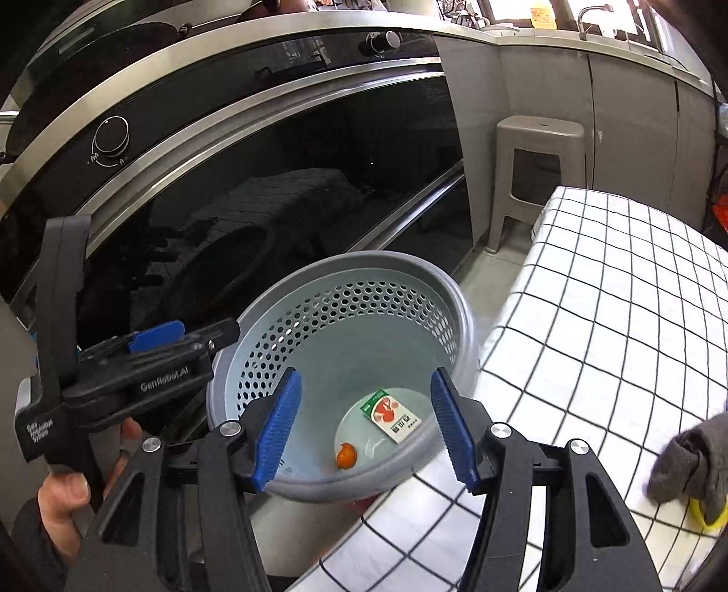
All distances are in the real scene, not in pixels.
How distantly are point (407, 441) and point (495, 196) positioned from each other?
88.6 centimetres

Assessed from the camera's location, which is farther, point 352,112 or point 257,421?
point 352,112

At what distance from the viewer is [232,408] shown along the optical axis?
0.829 ft

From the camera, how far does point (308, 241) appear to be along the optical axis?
41.3 centimetres

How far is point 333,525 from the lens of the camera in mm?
468

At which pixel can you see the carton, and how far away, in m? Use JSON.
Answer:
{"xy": [391, 417], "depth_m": 0.414}

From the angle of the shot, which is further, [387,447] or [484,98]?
[484,98]

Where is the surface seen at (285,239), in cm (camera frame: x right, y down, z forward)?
(-11.6, -10.3, 38.3)

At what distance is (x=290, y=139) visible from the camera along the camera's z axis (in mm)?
321

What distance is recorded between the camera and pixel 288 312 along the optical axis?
1.157ft

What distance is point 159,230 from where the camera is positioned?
0.817 feet

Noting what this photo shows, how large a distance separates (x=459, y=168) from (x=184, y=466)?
777 mm

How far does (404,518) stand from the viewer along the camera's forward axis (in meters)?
0.144

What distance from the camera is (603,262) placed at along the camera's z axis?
0.228 metres

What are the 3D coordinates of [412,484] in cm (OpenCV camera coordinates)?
(3.1, 11.5, 15.9)

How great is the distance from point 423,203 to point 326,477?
0.575m

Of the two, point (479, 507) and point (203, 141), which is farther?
point (203, 141)

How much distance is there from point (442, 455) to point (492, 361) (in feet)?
0.275
